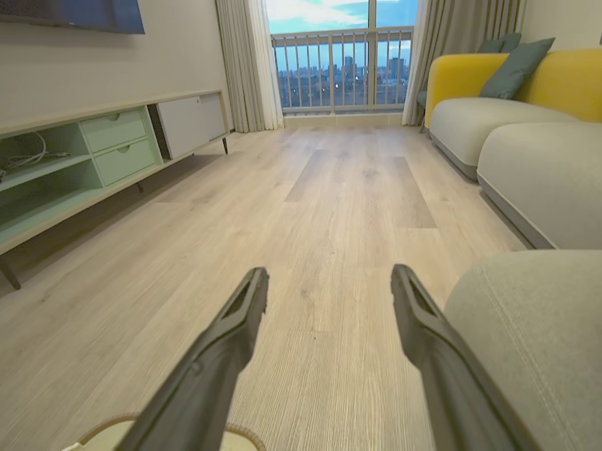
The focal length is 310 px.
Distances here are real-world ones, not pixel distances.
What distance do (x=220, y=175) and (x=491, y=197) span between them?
172.6 centimetres

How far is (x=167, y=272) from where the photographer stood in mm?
1184

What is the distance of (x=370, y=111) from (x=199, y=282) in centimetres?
356.7

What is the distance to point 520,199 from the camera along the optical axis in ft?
3.590

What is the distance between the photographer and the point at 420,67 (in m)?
3.345

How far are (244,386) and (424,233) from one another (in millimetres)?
899

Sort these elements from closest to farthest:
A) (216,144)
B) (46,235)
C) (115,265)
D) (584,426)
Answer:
(584,426) → (115,265) → (46,235) → (216,144)

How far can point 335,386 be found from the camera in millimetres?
681

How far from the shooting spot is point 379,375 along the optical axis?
2.273ft

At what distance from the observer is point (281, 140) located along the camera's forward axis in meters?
3.256

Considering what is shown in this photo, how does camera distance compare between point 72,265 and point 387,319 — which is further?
point 72,265

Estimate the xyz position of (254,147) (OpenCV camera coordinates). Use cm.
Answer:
(-44.6, -75.3, 305.6)

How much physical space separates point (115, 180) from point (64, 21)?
0.789 metres

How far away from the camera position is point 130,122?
1678mm

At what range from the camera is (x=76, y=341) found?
35.60 inches

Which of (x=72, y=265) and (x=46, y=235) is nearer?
(x=72, y=265)

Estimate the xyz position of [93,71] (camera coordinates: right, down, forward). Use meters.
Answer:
(-1.160, -0.869, 1.810)

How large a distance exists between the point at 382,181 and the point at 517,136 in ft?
2.568

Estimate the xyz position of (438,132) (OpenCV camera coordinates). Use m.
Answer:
(1.065, -0.720, 2.329)

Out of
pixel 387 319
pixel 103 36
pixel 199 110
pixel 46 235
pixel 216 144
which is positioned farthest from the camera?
pixel 216 144

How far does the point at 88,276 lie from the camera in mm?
1208

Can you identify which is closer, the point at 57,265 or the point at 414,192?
the point at 57,265

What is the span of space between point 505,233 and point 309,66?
3.402 meters
